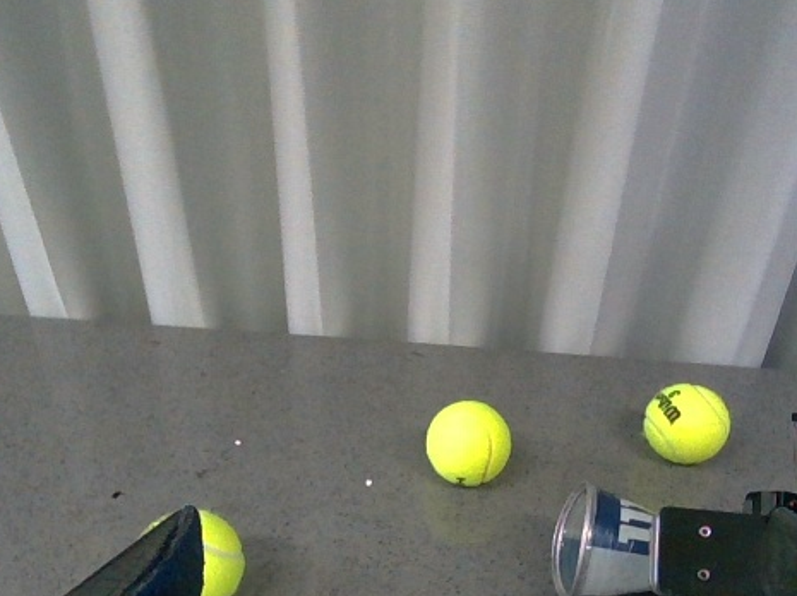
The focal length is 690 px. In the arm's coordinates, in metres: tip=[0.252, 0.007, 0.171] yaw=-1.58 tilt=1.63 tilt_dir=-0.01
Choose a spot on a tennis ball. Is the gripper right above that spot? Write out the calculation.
Tennis ball: at (470, 434)
Spot straight below the gripper: below the picture
Gap right in the picture ≈ 0.039 m
Gap up in the picture ≈ 0.373 m
Picture right, in the arm's axes = (cos(yaw), sin(yaw)) = (cos(-1.58), sin(-1.58)) = (-0.009, -1.000)
Picture up, in the arm's axes = (-sin(yaw), cos(yaw)) = (1.000, -0.009)
Move = gap right × picture right + gap up × picture up = 0.039 × (-0.009, -1.000) + 0.373 × (1.000, -0.009) = (0.373, -0.042) m
Goal = tip + move = (0.252, 0.007) + (0.373, -0.042) = (0.625, -0.035) m
Length of the move = √(0.373² + (-0.042)²) = 0.375 m
Lined up (within 0.02 m)? 0.375 ≥ 0.02, so no
